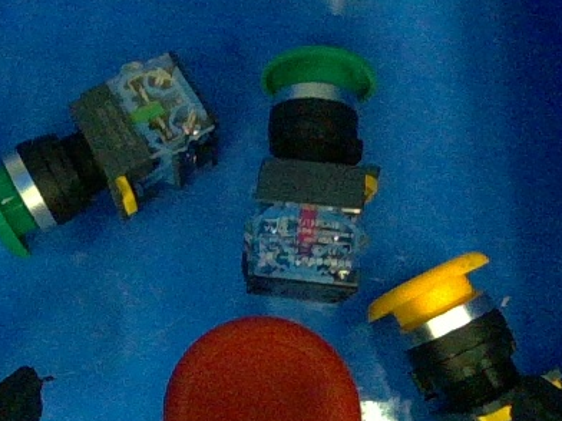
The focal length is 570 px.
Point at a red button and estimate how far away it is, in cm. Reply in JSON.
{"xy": [260, 415], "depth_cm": 11.0}
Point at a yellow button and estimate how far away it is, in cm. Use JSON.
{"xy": [432, 297], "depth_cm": 16.1}
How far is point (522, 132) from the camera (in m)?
0.210
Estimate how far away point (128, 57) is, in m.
0.225
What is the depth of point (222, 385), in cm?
11.2
